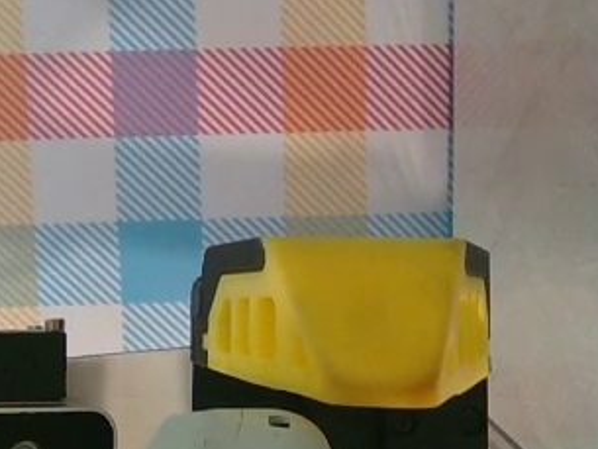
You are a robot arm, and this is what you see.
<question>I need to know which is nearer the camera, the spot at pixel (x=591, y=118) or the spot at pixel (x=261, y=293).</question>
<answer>The spot at pixel (x=261, y=293).</answer>
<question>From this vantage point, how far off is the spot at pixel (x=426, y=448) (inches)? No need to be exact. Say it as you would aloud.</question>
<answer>Seven inches.</answer>
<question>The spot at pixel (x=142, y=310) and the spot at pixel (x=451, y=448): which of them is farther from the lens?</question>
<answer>The spot at pixel (x=142, y=310).</answer>
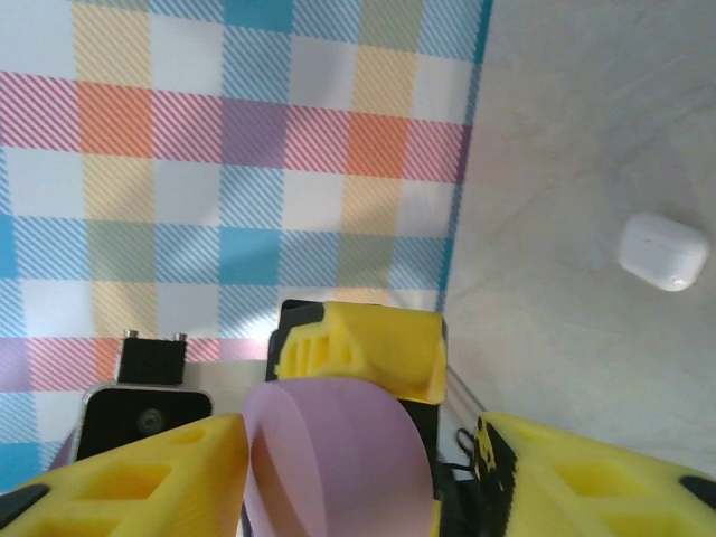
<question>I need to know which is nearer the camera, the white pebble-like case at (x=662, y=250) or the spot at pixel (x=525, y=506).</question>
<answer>The spot at pixel (x=525, y=506).</answer>
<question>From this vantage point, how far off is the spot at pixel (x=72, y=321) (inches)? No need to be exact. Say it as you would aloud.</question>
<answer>Twenty-five inches.</answer>
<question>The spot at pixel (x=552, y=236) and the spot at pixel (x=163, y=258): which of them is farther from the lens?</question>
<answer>The spot at pixel (x=163, y=258).</answer>
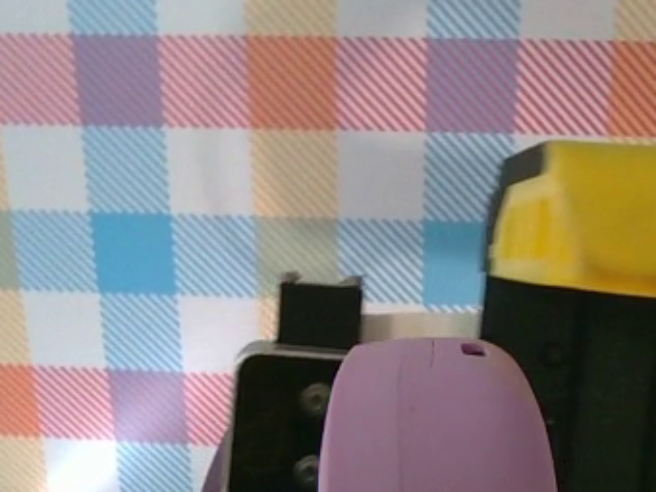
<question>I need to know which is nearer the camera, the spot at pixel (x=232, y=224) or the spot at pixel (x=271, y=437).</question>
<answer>The spot at pixel (x=271, y=437).</answer>
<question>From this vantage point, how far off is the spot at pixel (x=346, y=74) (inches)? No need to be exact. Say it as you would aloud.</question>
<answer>Thirty inches.</answer>
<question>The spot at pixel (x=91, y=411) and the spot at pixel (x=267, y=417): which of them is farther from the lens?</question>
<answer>The spot at pixel (x=91, y=411).</answer>
